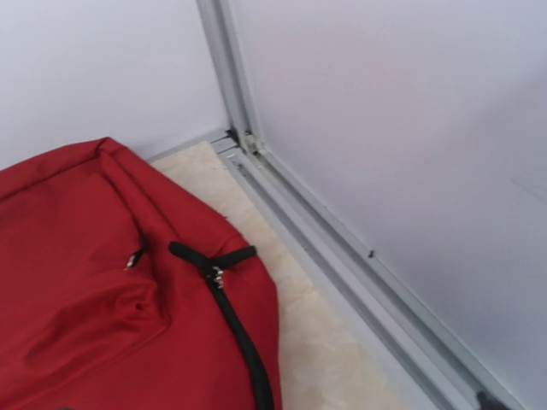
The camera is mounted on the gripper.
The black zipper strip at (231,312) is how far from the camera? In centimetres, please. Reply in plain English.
Seen from the camera, the black zipper strip at (231,312) lies at a depth of 26.4 centimetres.
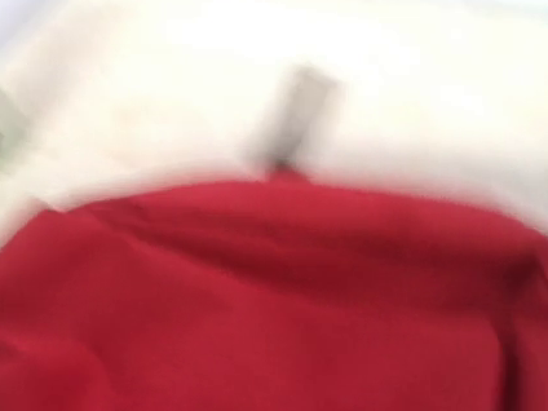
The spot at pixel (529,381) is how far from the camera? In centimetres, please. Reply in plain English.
Seen from the camera, the spot at pixel (529,381) lies at a depth of 23.7 centimetres.
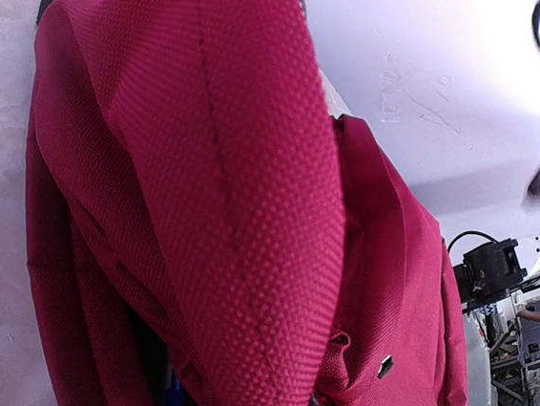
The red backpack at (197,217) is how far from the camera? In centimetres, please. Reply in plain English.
Seen from the camera, the red backpack at (197,217) lies at a depth of 5.6 centimetres.
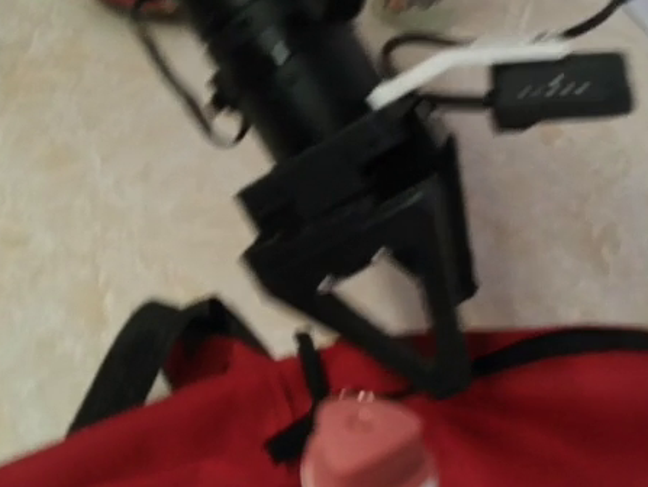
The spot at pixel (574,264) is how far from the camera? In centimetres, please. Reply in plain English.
Seen from the camera, the spot at pixel (574,264) lies at a depth of 43.9 centimetres.
